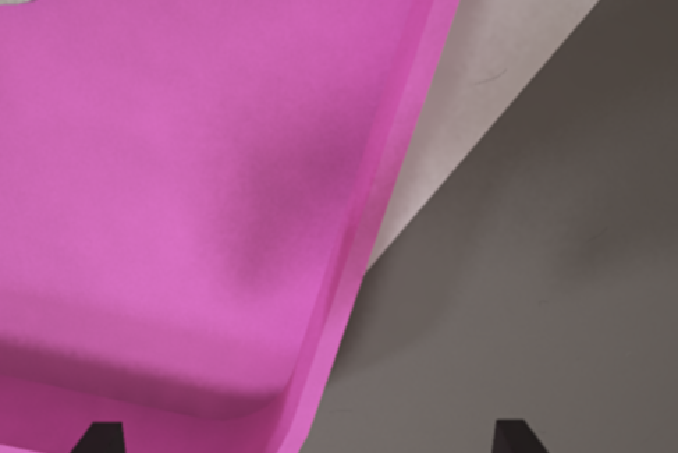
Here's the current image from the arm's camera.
Operator: If I want the fingers aimed exactly at point <538, 324>, how do I shift them without going forward in cm? Roughly is fine.
Robot: right 9 and up 0
Operator: To center the gripper's aim on point <501, 176>, which vertical direction in the camera picture?
Robot: up
Operator: Do we move right or left to line up with point <220, 381>?
Robot: left
Operator: Left or right: which way must the jaws travel to line up with point <501, 176>?
Robot: right
